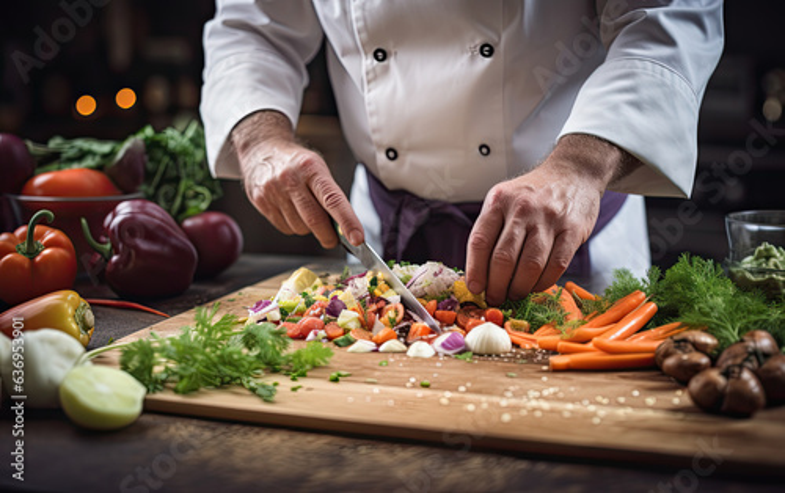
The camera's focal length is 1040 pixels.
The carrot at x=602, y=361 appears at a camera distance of 0.90 m.
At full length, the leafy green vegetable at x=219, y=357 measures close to 0.18 m.
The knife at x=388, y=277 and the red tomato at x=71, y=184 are 0.41 m apart.
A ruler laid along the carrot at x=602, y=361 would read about 0.09 m.
